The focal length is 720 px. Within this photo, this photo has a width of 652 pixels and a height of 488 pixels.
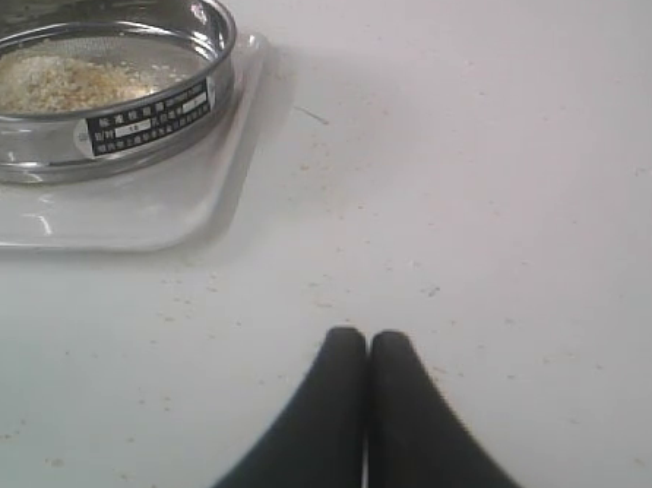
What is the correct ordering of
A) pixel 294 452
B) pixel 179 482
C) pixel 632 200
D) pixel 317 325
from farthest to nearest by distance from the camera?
pixel 632 200
pixel 317 325
pixel 179 482
pixel 294 452

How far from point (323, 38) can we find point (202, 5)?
0.108m

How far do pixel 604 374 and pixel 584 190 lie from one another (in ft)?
0.440

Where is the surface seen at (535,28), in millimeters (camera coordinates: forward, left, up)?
(577, -173, 178)

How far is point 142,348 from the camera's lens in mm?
340

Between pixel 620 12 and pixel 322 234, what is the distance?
1.226 feet

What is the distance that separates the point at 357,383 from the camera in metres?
0.098

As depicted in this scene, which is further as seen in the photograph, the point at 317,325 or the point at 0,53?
the point at 0,53

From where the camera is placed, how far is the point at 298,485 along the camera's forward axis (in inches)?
2.94

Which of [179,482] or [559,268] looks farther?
[559,268]

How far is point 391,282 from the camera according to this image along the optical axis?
36.2 cm

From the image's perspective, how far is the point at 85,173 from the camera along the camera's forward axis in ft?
1.389

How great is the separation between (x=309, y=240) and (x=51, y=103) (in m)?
0.215

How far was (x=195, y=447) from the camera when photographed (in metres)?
0.300

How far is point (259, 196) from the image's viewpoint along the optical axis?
16.68 inches

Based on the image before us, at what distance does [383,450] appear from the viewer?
3.34 inches

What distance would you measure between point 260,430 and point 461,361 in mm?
92

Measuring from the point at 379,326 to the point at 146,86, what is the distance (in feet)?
0.870

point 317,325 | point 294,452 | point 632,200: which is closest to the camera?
point 294,452

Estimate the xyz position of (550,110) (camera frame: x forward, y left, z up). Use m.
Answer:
(0.478, -0.153, 0.091)

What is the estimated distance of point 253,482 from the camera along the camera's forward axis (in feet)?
0.250

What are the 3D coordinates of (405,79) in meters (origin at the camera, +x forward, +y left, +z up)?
(0.521, -0.059, 0.121)

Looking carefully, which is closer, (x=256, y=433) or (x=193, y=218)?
(x=256, y=433)
